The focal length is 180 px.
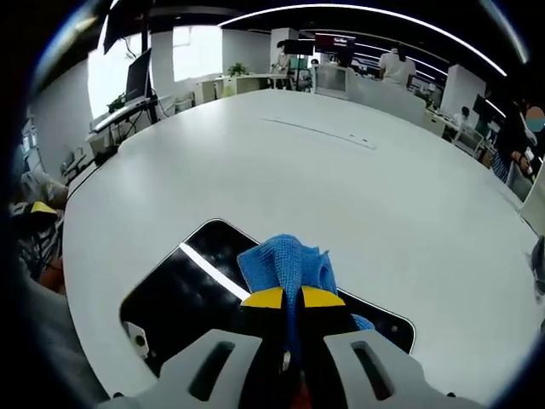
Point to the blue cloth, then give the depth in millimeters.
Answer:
(285, 264), 110 millimeters

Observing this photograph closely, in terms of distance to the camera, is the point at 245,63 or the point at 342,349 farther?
the point at 245,63

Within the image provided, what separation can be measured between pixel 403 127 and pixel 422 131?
0.521 feet

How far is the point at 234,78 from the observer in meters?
2.716

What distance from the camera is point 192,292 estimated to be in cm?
12.0

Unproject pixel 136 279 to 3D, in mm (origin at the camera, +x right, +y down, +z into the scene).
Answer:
(-142, 70, 122)

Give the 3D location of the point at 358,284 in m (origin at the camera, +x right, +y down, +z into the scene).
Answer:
(0.064, 0.065, 0.132)

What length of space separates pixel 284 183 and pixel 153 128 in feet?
1.935

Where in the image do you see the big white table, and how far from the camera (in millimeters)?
[341,187], 227 millimeters

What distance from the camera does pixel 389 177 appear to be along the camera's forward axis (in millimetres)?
253

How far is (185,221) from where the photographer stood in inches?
7.00

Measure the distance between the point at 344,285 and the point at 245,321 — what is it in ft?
0.310

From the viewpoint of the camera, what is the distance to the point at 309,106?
57.2 centimetres

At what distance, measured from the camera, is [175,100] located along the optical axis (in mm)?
2927

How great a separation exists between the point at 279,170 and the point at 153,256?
19.5 cm

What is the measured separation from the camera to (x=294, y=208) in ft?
0.646

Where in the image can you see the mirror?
(183, 285)

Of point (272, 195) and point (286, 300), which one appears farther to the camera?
point (272, 195)

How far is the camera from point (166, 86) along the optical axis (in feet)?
8.503

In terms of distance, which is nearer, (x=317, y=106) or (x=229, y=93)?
(x=317, y=106)
